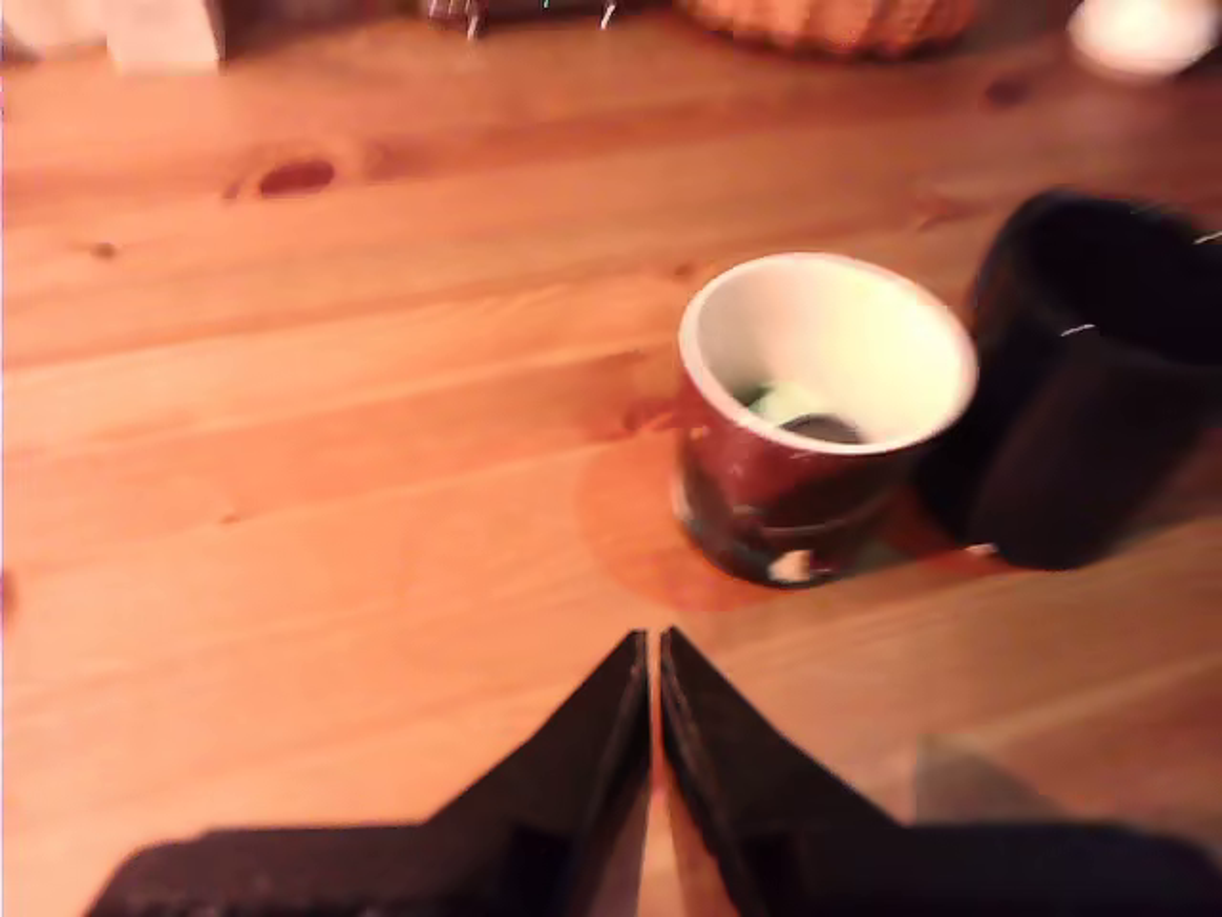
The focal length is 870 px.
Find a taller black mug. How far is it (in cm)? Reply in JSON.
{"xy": [1093, 402], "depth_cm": 24.8}
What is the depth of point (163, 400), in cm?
32.6
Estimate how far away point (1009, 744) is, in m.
0.262
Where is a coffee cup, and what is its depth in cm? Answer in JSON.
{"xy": [827, 411], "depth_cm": 30.2}
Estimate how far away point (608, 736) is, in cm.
9.7
